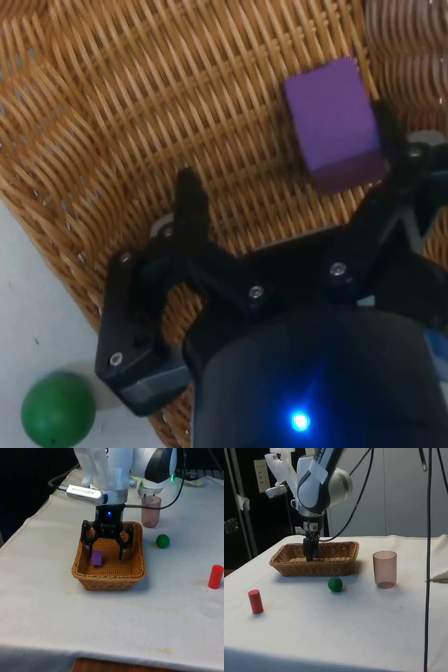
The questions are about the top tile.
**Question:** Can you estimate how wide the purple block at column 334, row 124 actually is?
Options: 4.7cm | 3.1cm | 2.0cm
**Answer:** 3.1cm

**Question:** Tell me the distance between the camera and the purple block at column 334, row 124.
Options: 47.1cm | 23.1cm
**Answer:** 23.1cm

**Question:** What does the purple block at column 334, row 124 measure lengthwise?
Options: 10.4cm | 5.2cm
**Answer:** 5.2cm

